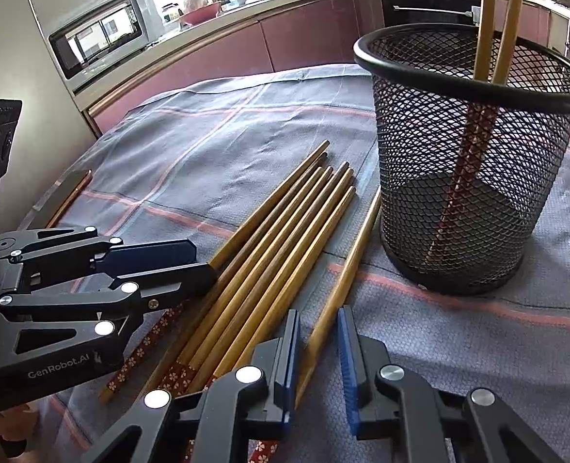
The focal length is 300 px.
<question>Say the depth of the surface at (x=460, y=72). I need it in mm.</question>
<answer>It's about 103 millimeters away.</answer>
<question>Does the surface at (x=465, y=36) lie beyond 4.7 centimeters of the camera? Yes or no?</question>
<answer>Yes.</answer>
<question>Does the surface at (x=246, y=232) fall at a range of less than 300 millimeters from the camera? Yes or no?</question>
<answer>Yes.</answer>
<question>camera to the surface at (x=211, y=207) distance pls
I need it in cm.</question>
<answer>Roughly 20 centimeters from the viewpoint.</answer>
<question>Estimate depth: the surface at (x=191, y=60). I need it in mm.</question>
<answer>Estimated at 746 millimeters.</answer>
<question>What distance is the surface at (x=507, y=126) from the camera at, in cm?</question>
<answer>About 6 centimeters from the camera.</answer>
